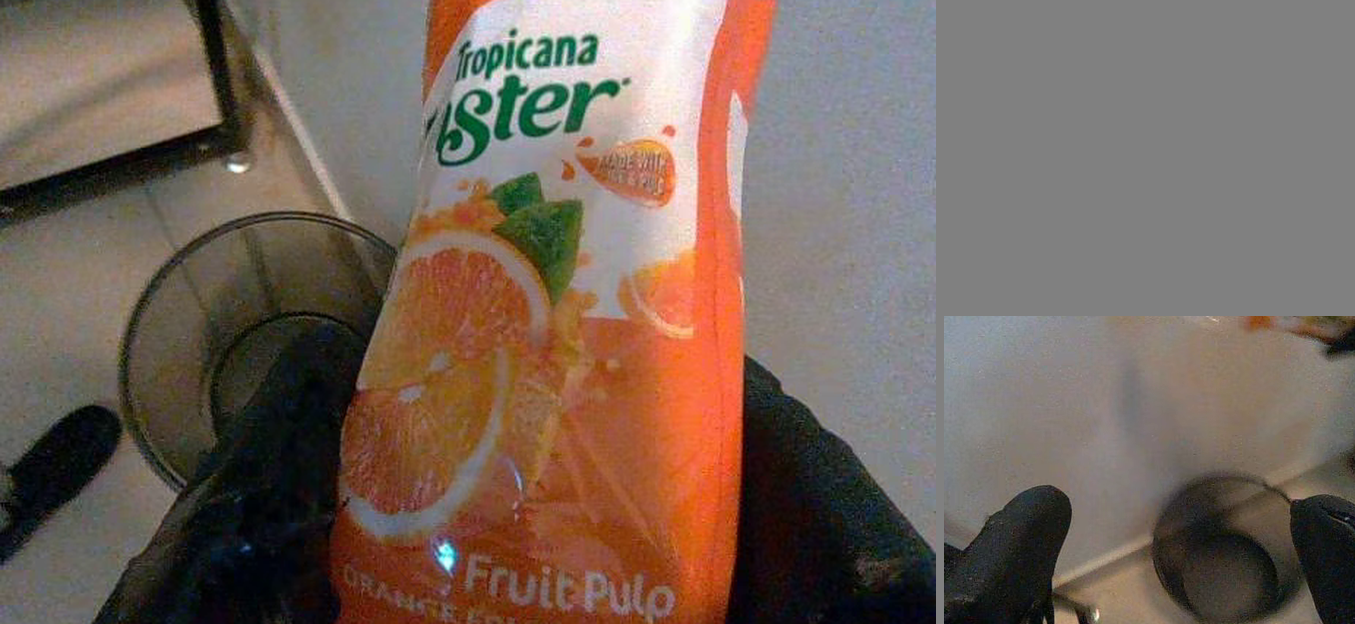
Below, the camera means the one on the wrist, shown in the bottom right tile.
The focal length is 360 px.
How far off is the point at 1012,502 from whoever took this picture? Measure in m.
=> 0.087m.
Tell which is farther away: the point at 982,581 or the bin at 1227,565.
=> The bin at 1227,565.
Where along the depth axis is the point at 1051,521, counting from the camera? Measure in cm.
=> 8.9cm.
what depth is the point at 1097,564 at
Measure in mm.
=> 805mm.
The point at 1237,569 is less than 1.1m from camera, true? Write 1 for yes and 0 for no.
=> 1
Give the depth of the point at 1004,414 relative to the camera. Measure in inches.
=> 14.3in.
